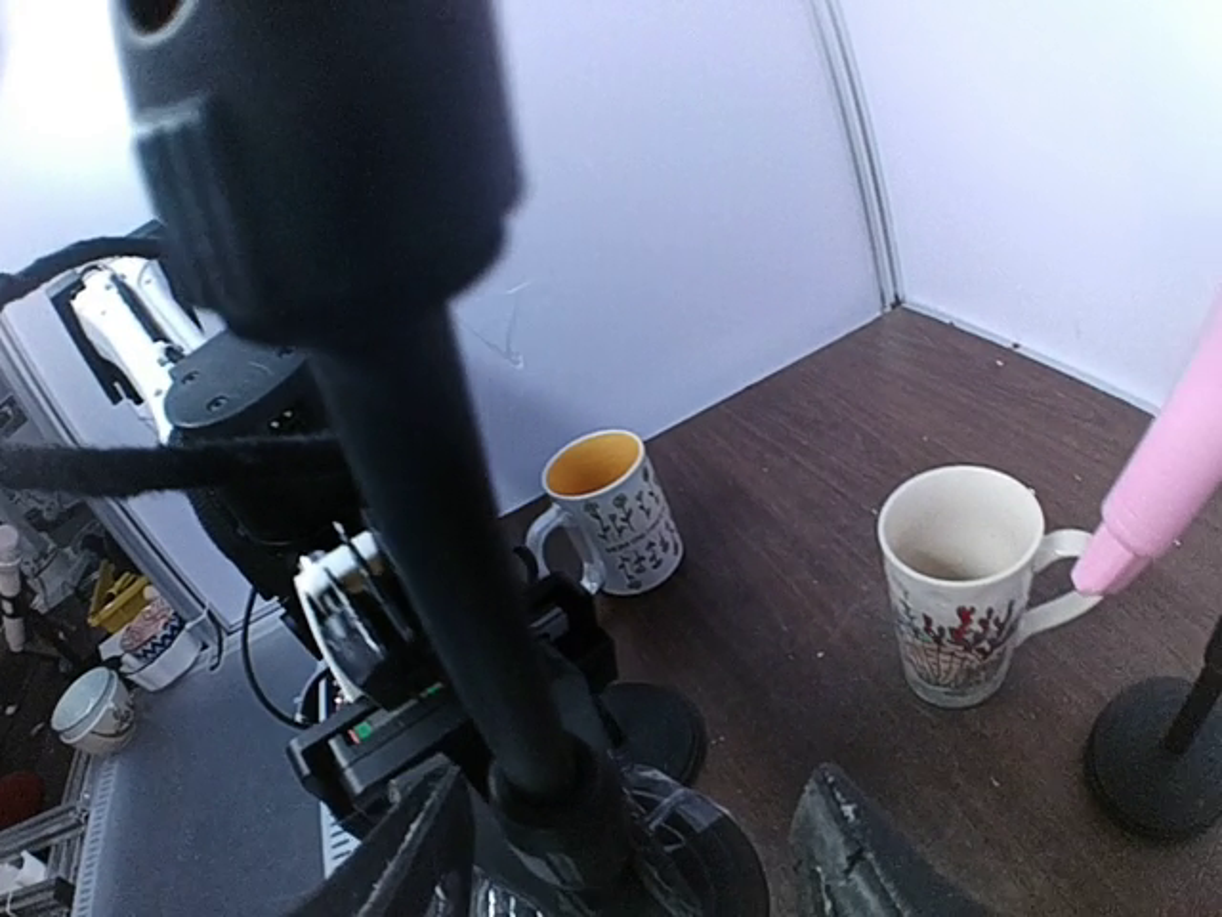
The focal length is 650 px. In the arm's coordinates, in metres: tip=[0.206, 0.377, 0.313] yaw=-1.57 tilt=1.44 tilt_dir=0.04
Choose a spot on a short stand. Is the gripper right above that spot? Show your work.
Short stand: at (1142, 768)
Going straight down, the gripper lands at: (631, 801)
Offset right in the image ≈ 0.217 m
Offset up in the image ≈ 0.074 m
Image right, in the arm's axes = (cos(yaw), sin(yaw)) = (cos(-1.57), sin(-1.57)) = (0.001, -1.000)
Image up, in the arm's axes = (-sin(yaw), cos(yaw)) = (1.000, 0.001)
Move = offset right × image right + offset up × image up = 0.217 × (0.001, -1.000) + 0.074 × (1.000, 0.001) = (0.074, -0.217) m
Goal = tip + move = (0.206, 0.377) + (0.074, -0.217) = (0.280, 0.160) m
Length of the move = √(0.074² + (-0.217)²) = 0.229 m
Lined up (within 0.02 m)? 0.229 ≥ 0.02, so no
